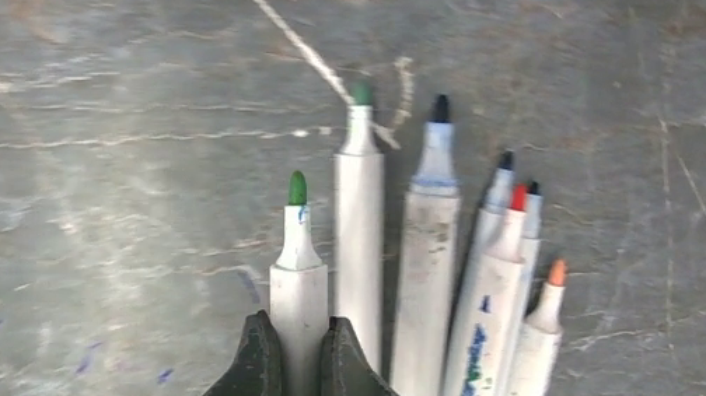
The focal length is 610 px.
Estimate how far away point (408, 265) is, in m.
0.180
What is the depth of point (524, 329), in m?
0.182
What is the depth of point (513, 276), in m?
0.168
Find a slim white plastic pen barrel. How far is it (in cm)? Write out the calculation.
Location: (359, 157)
Edges: (335, 228), (382, 228)
Apparent span = 382 - 335 = 47 px
Actual span ≈ 1.3 cm
Distance from the camera = focal length × actual span / apparent span = 610 × 1.3 / 47 = 16.9 cm
